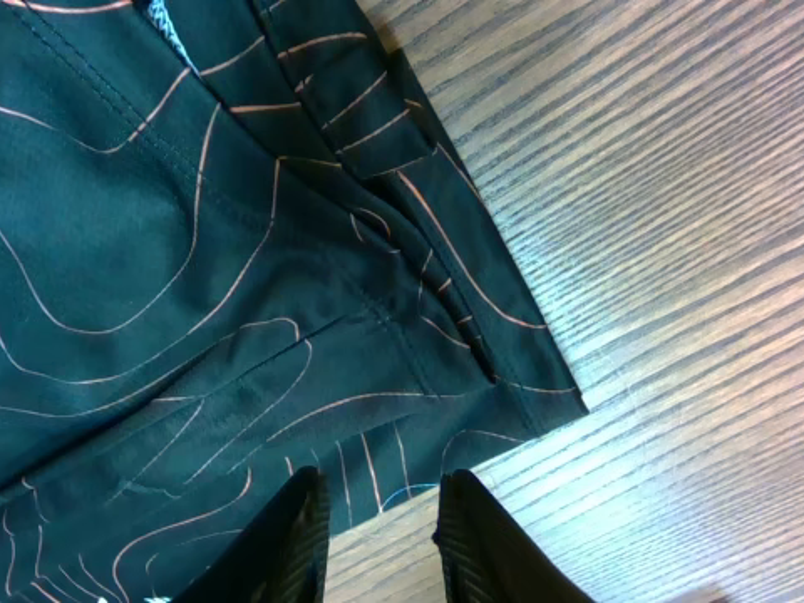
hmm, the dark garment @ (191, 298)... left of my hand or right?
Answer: left
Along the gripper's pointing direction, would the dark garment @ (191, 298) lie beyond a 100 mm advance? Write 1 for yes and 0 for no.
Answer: 0
